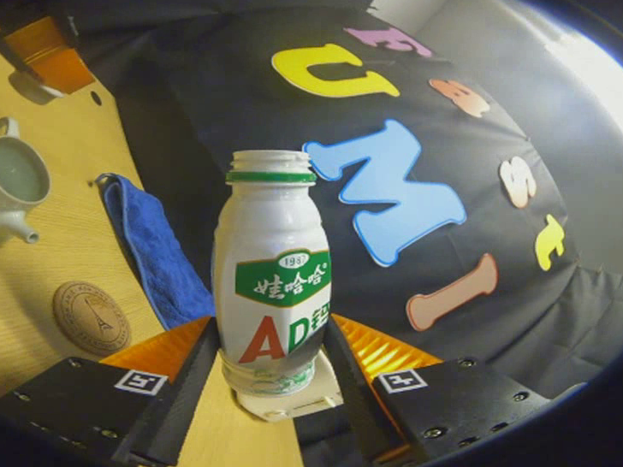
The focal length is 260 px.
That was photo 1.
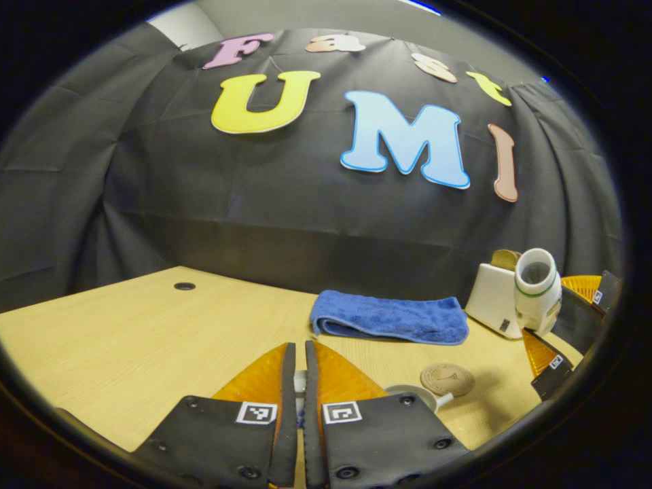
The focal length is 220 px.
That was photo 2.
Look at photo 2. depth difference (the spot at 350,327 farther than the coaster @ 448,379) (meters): 0.182
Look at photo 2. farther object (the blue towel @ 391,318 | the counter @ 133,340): blue towel
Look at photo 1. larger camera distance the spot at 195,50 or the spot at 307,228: spot at 195,50
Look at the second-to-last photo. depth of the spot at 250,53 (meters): 0.491
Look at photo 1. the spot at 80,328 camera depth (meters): 0.124
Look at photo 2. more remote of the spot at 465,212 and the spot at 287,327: spot at 465,212
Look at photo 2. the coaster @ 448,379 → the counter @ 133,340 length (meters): 0.497
